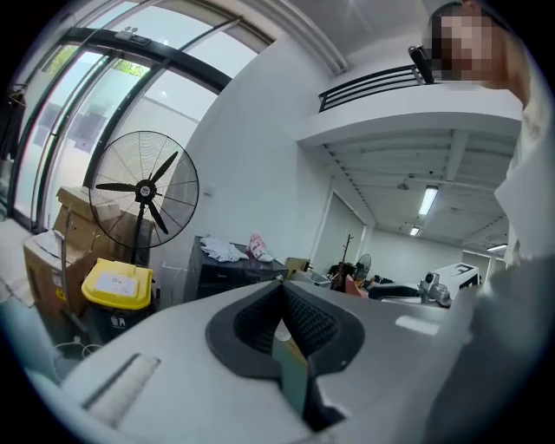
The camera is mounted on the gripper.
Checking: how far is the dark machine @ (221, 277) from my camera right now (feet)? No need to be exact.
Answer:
2
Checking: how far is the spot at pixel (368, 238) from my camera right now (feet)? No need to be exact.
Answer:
16
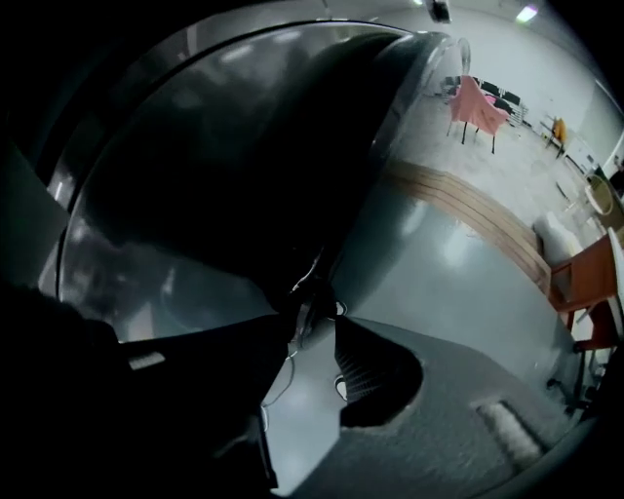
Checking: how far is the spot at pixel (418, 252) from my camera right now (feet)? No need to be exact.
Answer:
2
